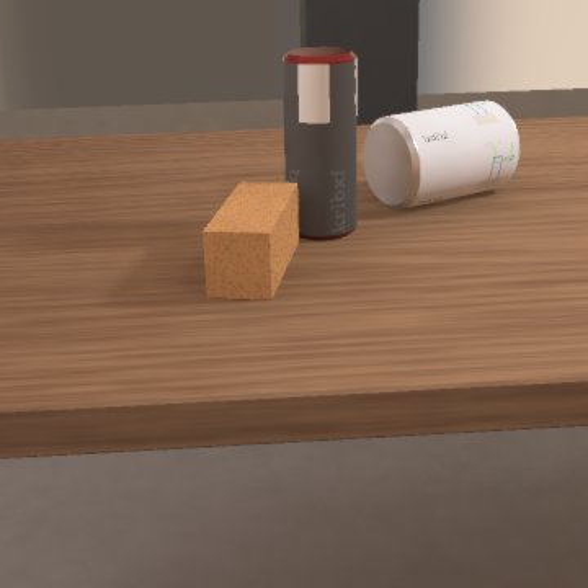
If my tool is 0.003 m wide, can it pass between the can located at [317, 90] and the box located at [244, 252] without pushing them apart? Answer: Yes.
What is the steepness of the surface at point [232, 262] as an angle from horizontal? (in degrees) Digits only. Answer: 90
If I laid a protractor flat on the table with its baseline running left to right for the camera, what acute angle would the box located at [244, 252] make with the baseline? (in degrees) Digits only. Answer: 81
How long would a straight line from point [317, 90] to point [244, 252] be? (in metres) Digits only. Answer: 0.145
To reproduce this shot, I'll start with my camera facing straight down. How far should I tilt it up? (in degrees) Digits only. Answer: 68
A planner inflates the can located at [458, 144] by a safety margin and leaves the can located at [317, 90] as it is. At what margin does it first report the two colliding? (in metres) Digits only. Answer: 0.047
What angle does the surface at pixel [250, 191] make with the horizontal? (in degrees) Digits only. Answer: 0
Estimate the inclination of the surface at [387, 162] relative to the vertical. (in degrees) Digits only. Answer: 0
